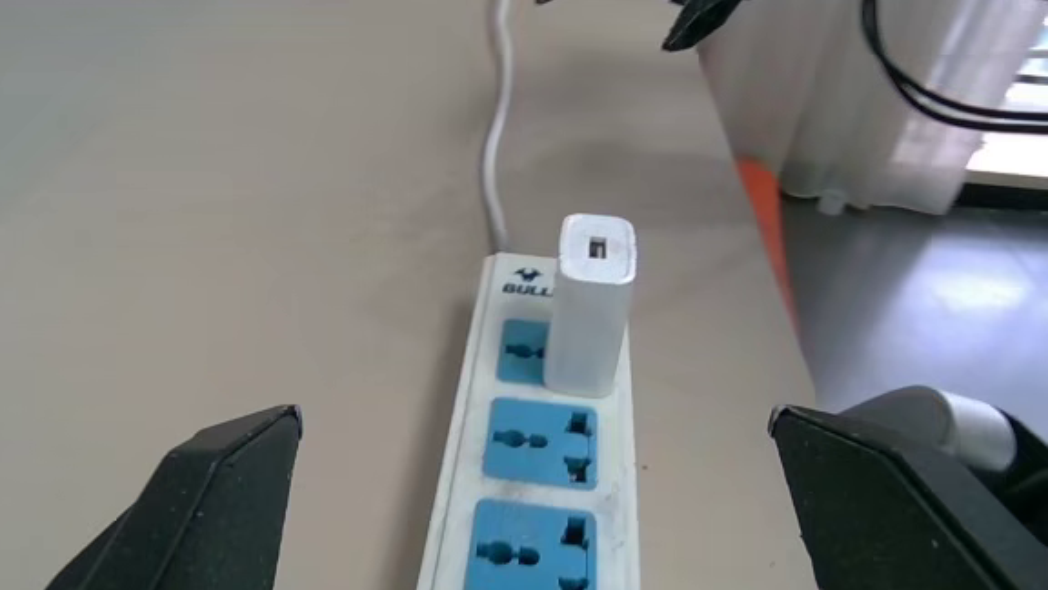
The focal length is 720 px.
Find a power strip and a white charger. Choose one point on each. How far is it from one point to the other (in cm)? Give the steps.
Power strip: at (535, 538), depth ≈ 19.3 cm
White charger: at (592, 305), depth ≈ 20.9 cm
Difference across the image ≈ 6.7 cm
Depth difference = 20.9 − 19.3 = 1.6 cm
Distance = √(difference across the image² + depth difference²) = √(6.7² + 1.6²) = 6.9 cm
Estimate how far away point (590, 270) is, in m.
0.21
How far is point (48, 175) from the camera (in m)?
0.38
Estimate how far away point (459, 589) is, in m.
0.18
